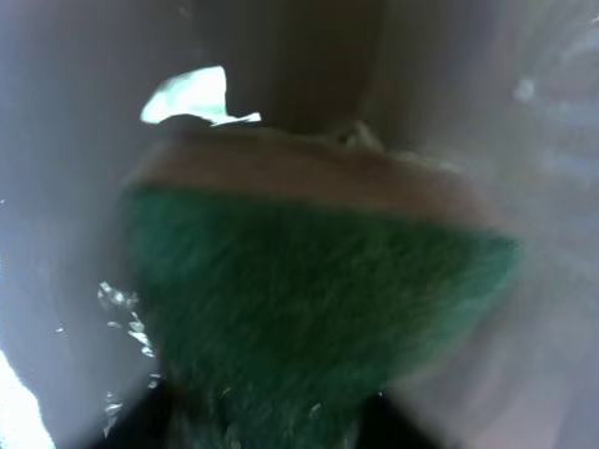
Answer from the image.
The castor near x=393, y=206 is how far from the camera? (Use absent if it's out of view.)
absent

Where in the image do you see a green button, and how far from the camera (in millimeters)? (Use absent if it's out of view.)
absent

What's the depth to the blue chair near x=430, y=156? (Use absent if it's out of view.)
absent

